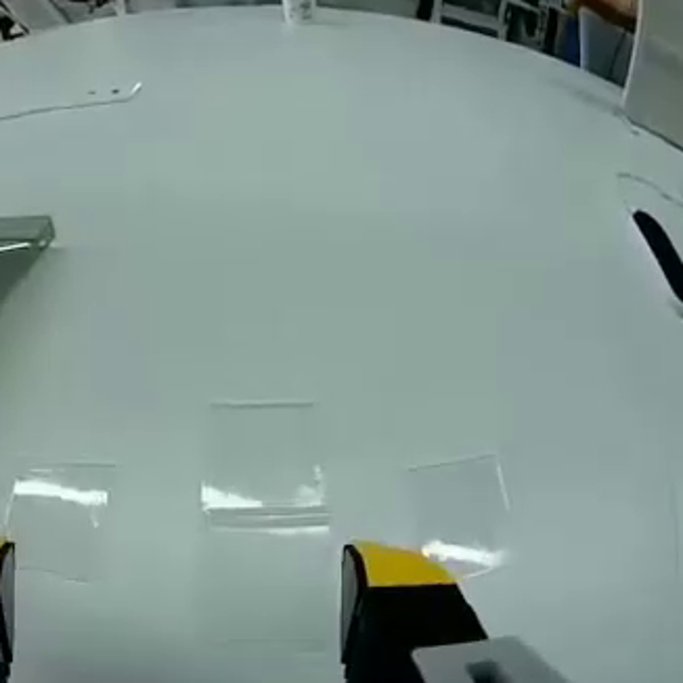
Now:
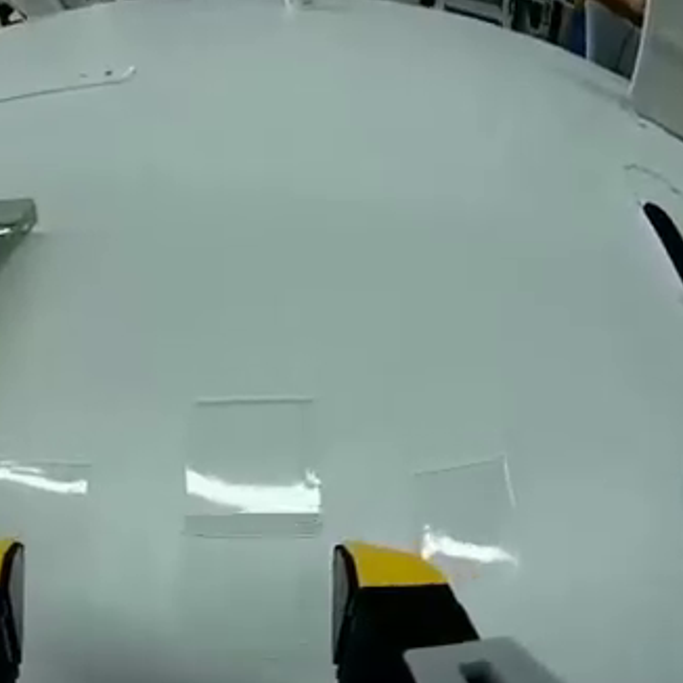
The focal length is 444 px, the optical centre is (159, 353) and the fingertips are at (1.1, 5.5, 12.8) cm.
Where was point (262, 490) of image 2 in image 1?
[270, 489]
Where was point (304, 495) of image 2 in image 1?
[308, 493]
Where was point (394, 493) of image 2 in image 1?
[395, 491]
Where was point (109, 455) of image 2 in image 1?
[129, 457]
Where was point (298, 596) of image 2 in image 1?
[307, 592]
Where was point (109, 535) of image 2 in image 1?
[131, 534]
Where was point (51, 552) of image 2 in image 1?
[75, 550]
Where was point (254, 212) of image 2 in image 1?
[259, 228]
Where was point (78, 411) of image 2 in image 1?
[98, 417]
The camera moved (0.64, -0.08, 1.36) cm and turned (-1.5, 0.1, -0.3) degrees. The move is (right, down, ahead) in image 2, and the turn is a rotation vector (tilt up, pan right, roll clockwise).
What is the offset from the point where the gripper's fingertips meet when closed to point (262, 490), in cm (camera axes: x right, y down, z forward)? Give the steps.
Same point in image 1: (270, 489)
Lens distortion: too large to triangulate
Depth ~ 16.1 cm
Right of the camera ~ 4.0 cm
Down from the camera ~ 5.3 cm
From the fingertips = (right, down, depth) - fingertips = (4.0, 5.3, 16.1) - (1.1, 5.5, 12.8) = (2.9, -0.2, 3.3) cm
Is that point where the fingertips would close? no
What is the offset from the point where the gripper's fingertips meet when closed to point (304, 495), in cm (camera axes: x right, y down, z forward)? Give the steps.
Same point in image 1: (308, 493)
Lens distortion: too large to triangulate
Depth ~ 15.6 cm
Right of the camera ~ 5.5 cm
Down from the camera ~ 5.4 cm
From the fingertips = (right, down, depth) - fingertips = (5.5, 5.4, 15.6) - (1.1, 5.5, 12.8) = (4.4, -0.1, 2.8) cm
Is that point where the fingertips would close? no
